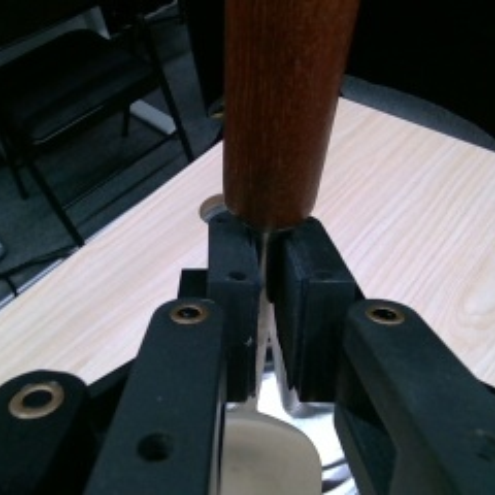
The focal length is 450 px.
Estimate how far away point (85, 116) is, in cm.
109.6
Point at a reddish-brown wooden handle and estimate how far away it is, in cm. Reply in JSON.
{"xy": [287, 36], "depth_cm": 7.2}
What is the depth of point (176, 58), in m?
2.094
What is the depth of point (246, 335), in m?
0.082
